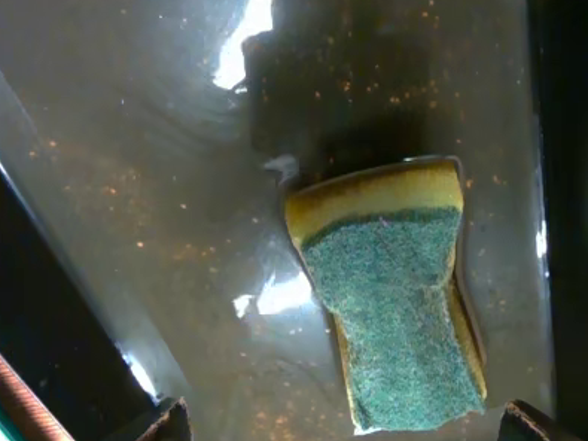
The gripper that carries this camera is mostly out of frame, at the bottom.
How far must the arm move sideways so the gripper is aligned with the sponge (cm)?
Answer:
1.8 centimeters right
Question for the scene: gripper goes 4.1 centimeters ahead in its facing direction — is the sponge still beyond it? (yes/no)
Answer:
Yes
